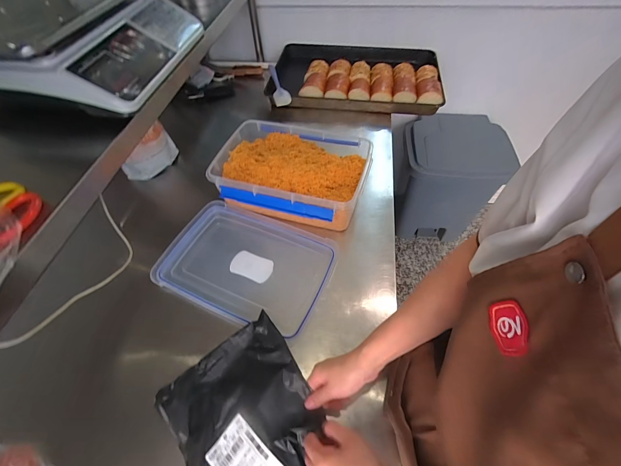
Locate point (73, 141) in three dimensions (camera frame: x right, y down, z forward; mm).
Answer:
(-422, -164, 509)

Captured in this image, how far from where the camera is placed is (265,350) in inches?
19.58

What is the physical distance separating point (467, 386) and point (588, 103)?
0.242 meters

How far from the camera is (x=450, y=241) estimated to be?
162.3cm

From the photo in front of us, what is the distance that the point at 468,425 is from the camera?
24.9cm

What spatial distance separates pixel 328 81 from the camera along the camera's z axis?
995 mm

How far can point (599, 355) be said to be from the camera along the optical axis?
158mm

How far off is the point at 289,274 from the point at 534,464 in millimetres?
500

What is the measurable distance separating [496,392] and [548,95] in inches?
58.51

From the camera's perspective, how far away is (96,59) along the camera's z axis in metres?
0.461

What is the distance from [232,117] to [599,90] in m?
1.261

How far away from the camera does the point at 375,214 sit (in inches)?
28.35

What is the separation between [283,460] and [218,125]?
1.242 meters

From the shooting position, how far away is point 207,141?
1.348 meters

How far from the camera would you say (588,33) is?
3.468ft

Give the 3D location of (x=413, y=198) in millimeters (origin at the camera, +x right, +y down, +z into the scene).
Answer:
(494, -164, 1373)

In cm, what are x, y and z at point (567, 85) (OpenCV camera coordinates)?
(106.0, -60.7, 117.7)

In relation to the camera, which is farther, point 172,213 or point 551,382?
point 172,213

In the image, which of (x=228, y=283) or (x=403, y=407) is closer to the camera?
(x=403, y=407)

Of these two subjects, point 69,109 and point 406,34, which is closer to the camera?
point 69,109

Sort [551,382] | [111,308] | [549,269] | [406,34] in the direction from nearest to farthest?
[551,382] < [549,269] < [111,308] < [406,34]

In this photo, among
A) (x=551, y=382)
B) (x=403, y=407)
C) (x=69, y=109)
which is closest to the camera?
(x=551, y=382)

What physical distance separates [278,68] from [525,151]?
3.965 feet
